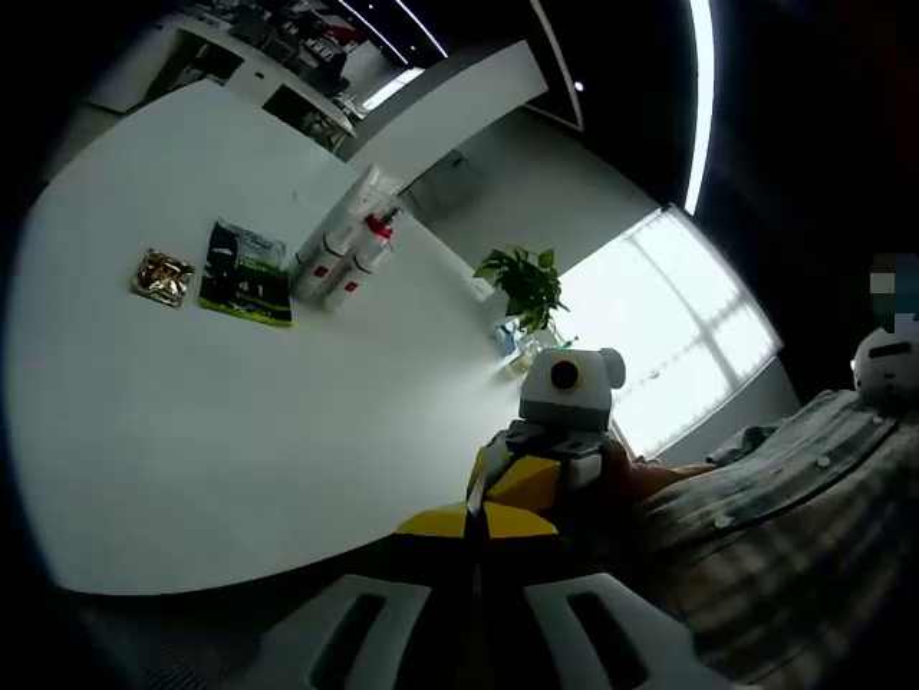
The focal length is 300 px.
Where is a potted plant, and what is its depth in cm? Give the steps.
Position in the image: (523, 283)
Endpoints: (503, 250), (552, 312)
Span in the image = sqrt((552 - 503)^2 + (312 - 250)^2) = 79 px
Physical span: about 32.4 cm
Depth = focal length * physical span / span in the image = 300 * 32.4 / 79 = 123.0 cm
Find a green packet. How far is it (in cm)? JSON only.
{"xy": [244, 275], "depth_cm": 25.8}
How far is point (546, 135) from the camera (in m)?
2.701
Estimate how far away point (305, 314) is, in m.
0.329
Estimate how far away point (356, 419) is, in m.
0.309
